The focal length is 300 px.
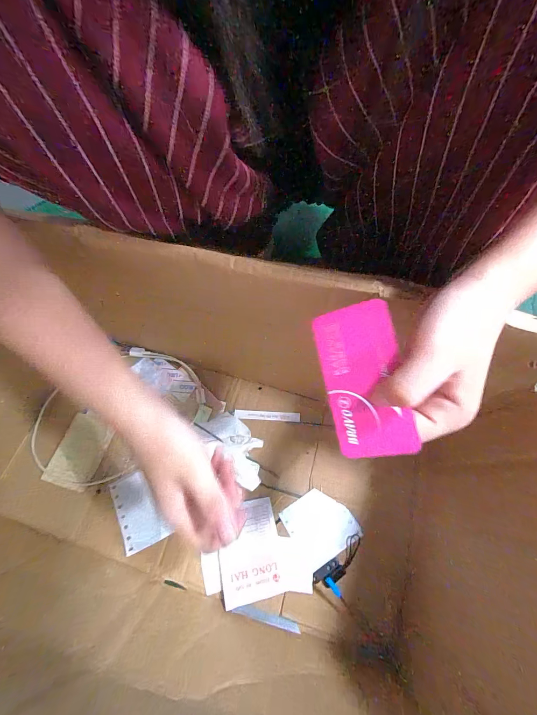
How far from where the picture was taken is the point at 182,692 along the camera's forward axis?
26.9cm

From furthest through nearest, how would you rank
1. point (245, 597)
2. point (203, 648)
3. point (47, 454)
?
point (47, 454) → point (245, 597) → point (203, 648)

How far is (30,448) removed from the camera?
1.297 ft

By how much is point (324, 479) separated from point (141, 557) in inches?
9.15

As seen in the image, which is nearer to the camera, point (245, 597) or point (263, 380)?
point (245, 597)

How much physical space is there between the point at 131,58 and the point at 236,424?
35.7 centimetres

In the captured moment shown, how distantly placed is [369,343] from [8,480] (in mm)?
458

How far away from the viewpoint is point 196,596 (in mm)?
332

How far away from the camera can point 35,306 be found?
217 mm

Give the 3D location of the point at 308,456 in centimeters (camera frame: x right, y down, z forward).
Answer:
(5.2, 12.9, 39.5)

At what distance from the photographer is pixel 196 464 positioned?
0.196m

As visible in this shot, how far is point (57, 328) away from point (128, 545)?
0.900 feet

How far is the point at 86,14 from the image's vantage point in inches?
6.99

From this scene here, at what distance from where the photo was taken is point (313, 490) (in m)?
0.377

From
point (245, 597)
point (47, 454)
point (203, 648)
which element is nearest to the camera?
point (203, 648)

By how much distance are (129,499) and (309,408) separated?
0.254 metres

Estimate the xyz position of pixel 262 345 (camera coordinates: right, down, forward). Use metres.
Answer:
(-0.008, -0.017, 0.445)

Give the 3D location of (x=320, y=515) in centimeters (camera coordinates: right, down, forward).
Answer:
(6.4, 19.1, 36.6)

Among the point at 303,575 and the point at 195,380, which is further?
the point at 195,380

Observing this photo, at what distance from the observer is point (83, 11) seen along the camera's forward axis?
17.6cm

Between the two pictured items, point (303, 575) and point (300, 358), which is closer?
point (303, 575)

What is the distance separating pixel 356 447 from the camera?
0.179m

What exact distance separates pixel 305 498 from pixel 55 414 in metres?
0.347
